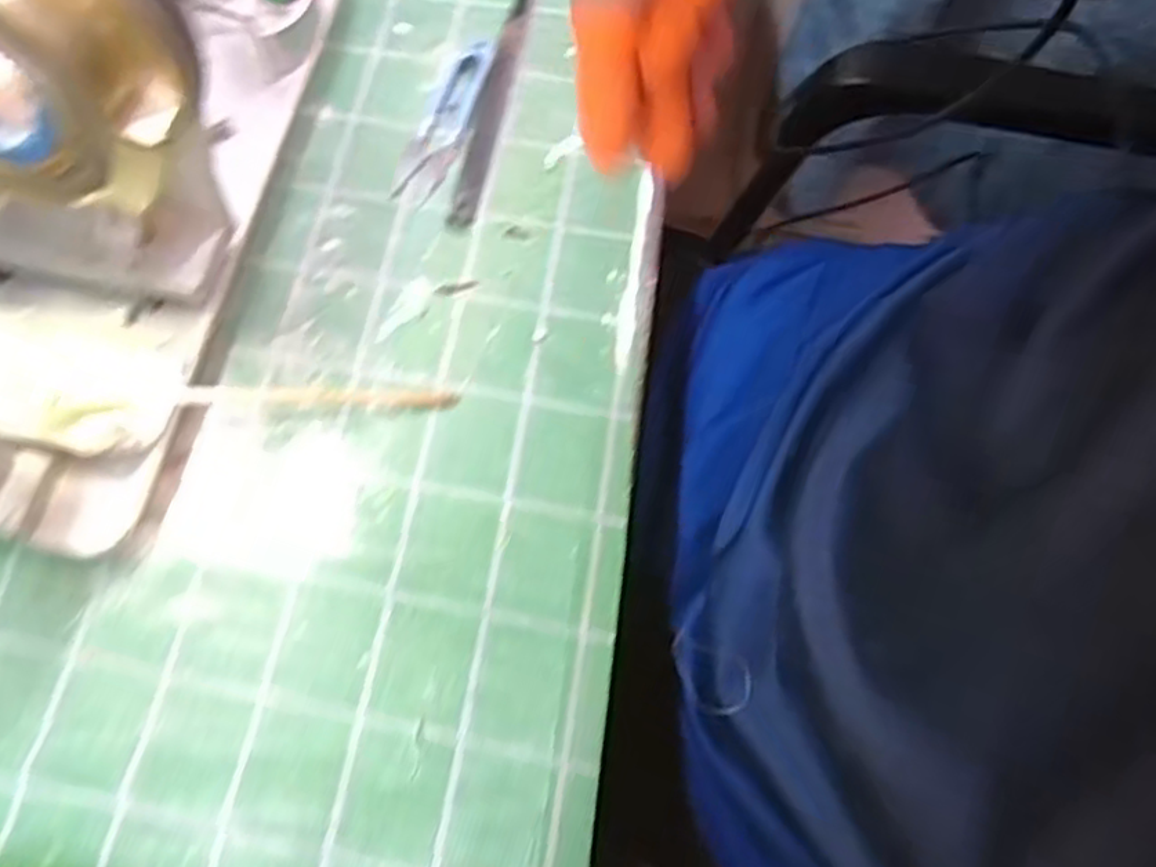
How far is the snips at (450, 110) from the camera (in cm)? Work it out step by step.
Edge pixels: (477, 43), (399, 198)
Real size ≈ 8.8 cm
Size in pixels = √((477 − 399)² + (198 − 43)²) = 174 px
Focal length ≈ 840 px
Distance = focal length × real size ÷ size in pixels = 840 × 8.8 ÷ 174 = 42.5 cm
